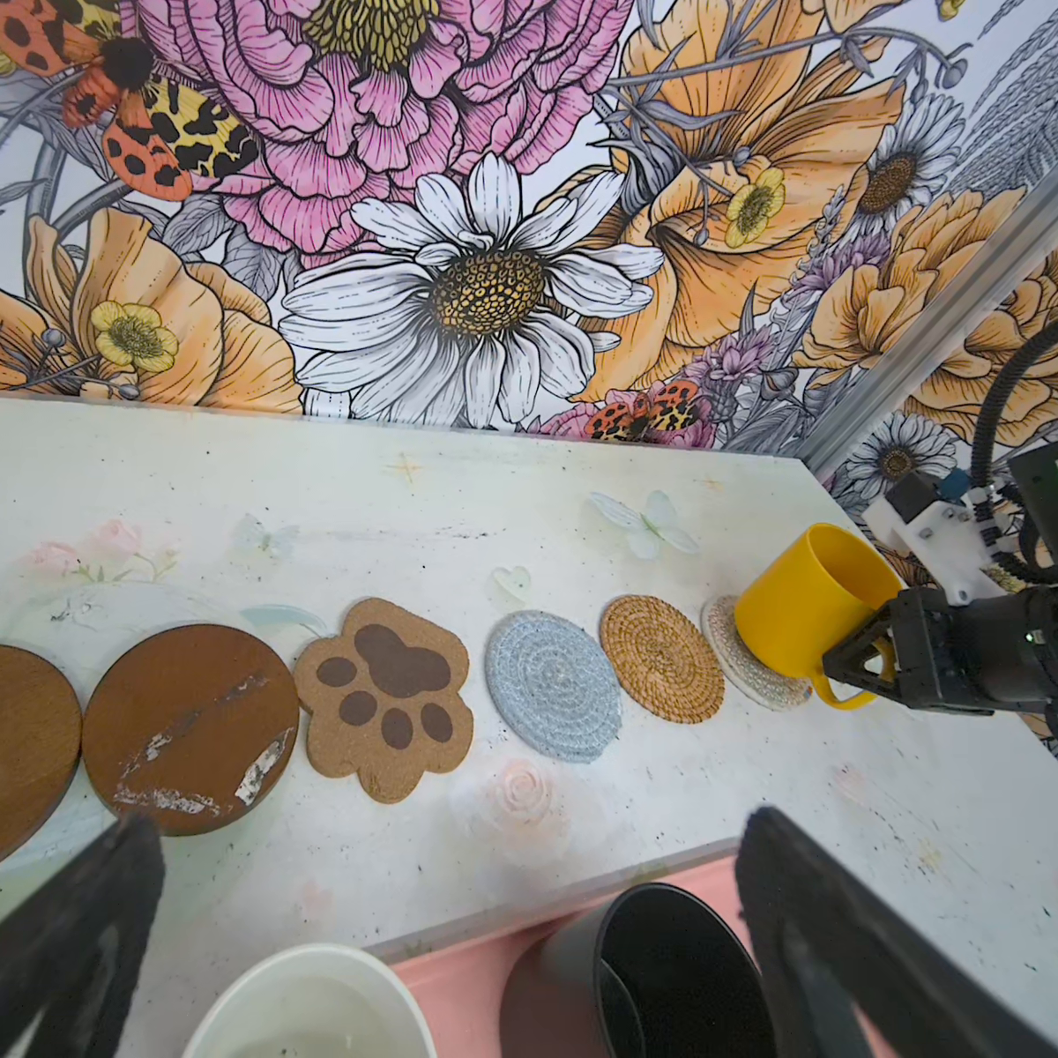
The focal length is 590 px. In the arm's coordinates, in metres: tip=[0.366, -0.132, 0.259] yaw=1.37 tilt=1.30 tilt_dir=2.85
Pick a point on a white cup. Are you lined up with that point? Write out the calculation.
White cup: at (318, 1001)
Where the gripper would land if lowered straight down: below the picture
Gap right in the picture: about 0.008 m
Gap up in the picture: about 0.012 m
Picture right, in the arm's axes = (cos(yaw), sin(yaw)) = (cos(1.37), sin(1.37)) = (0.199, 0.980)
Picture up, in the arm's axes = (-sin(yaw), cos(yaw)) = (-0.980, 0.199)
Move = gap right * picture right + gap up * picture up = 0.008 * (0.199, 0.980) + 0.012 * (-0.980, 0.199) = (-0.010, 0.010) m
Goal = tip + move = (0.366, -0.132) + (-0.010, 0.010) = (0.356, -0.122) m
Distance to move = sqrt((-0.010)^2 + 0.010^2) = 0.014 m
Lined up (within 0.02 m)? 0.014 < 0.02, so yes
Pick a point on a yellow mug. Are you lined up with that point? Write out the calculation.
Yellow mug: at (823, 575)
Where the gripper would land if lowered straight down: below the picture
Gap right in the picture: about 0.330 m
Gap up in the picture: about 0.249 m
Picture right, in the arm's axes = (cos(yaw), sin(yaw)) = (cos(1.37), sin(1.37)) = (0.199, 0.980)
Picture up, in the arm's axes = (-sin(yaw), cos(yaw)) = (-0.980, 0.199)
Move = gap right * picture right + gap up * picture up = 0.330 * (0.199, 0.980) + 0.249 * (-0.980, 0.199) = (-0.178, 0.373) m
Goal = tip + move = (0.366, -0.132) + (-0.178, 0.373) = (0.188, 0.241) m
Distance to move = sqrt((-0.178)^2 + 0.373^2) = 0.413 m
Lined up (within 0.02 m)? 0.413 >= 0.02, so no
